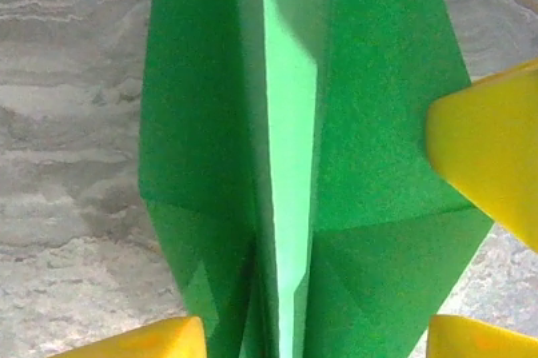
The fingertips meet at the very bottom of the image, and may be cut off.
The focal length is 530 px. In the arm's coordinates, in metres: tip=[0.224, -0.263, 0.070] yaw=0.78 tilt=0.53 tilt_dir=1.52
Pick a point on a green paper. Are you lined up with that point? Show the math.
Green paper: at (329, 171)
Where the gripper would land: (252, 278)
Offset right in the image ≈ 0.020 m
Offset up in the image ≈ 0.026 m
Image right, in the arm's axes = (cos(yaw), sin(yaw)) = (cos(0.78), sin(0.78)) = (0.711, 0.703)
Image up, in the arm's axes = (-sin(yaw), cos(yaw)) = (-0.703, 0.711)
Move = offset right × image right + offset up × image up = 0.020 × (0.711, 0.703) + 0.026 × (-0.703, 0.711) = (-0.004, 0.033) m
Target = tip + move = (0.224, -0.263) + (-0.004, 0.033) = (0.220, -0.230) m
Length of the move = √((-0.004)² + 0.033²) = 0.033 m
Lined up (within 0.02 m)? 0.033 ≥ 0.02, so no
